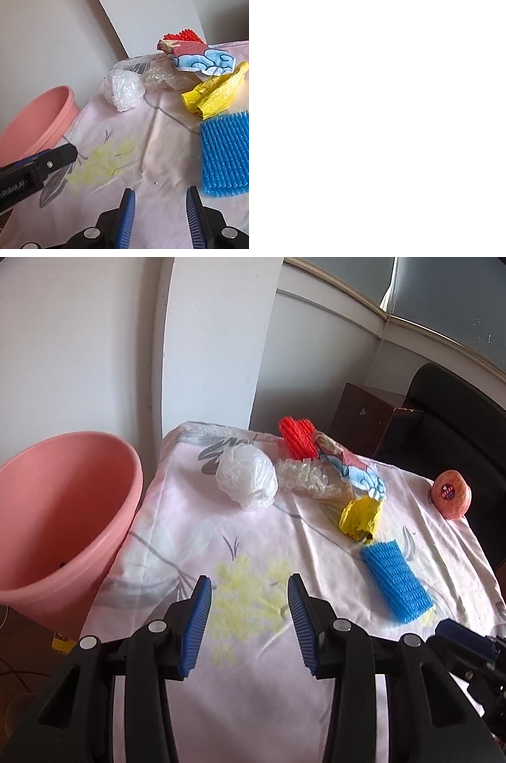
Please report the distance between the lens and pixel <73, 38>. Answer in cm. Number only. 71.2
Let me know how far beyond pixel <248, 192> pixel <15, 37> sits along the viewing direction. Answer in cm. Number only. 52.3
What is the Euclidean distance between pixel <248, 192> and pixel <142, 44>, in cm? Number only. 60.4
